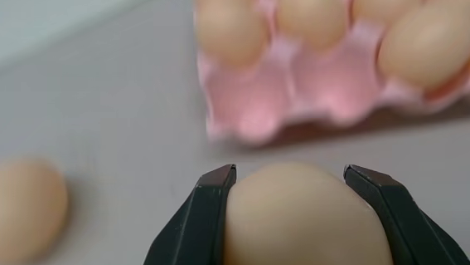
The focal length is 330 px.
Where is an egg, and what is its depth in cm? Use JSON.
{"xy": [30, 187], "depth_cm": 13.4}
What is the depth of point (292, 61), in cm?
17.0
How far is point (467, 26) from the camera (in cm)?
15.3
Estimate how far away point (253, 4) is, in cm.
19.7
